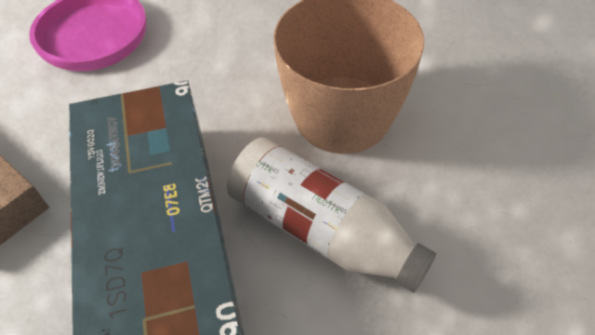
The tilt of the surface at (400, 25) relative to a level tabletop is 86°.
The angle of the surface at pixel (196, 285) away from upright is 90°.
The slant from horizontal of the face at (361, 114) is 83°.
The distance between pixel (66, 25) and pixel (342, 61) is 28 cm.
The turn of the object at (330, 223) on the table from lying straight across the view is 36°.
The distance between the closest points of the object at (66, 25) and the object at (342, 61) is 16 cm.
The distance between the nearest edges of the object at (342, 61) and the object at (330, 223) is 3 cm.
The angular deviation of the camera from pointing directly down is 36°.
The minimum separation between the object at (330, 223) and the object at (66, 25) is 19 cm.
